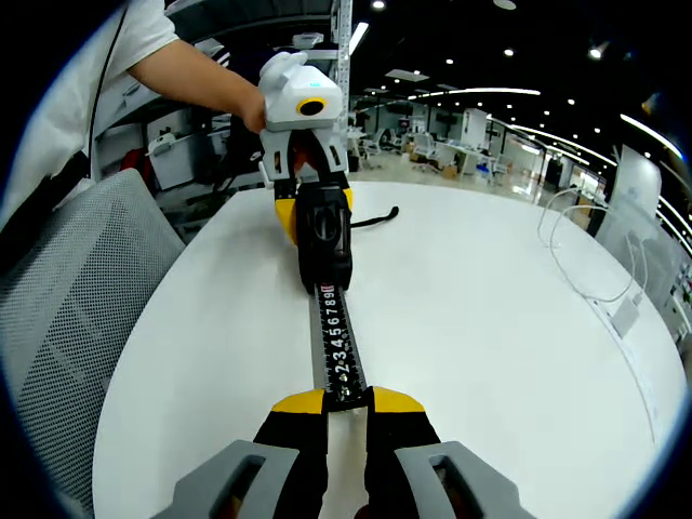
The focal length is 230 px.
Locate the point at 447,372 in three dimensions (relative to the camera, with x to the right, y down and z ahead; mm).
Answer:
(70, 70, 143)

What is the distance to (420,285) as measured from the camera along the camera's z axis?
0.22m

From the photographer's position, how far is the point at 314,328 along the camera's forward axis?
0.17 metres

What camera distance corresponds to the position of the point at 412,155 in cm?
398.9

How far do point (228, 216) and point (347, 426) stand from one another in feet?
1.24

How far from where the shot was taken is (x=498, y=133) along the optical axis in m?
3.75

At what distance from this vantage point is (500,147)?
152.10 inches

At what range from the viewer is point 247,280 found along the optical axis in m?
0.22

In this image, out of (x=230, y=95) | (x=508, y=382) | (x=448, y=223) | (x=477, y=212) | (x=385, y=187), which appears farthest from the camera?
(x=385, y=187)

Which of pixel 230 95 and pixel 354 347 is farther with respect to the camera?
pixel 230 95

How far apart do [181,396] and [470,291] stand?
27.4 centimetres

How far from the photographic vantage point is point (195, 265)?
239 mm

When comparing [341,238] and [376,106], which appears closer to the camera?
[341,238]

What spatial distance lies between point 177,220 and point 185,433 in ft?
4.99

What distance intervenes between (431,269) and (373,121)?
18.459 ft

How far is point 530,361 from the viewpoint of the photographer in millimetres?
144

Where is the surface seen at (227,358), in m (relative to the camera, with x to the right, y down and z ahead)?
(-0.089, 0.061, 0.143)
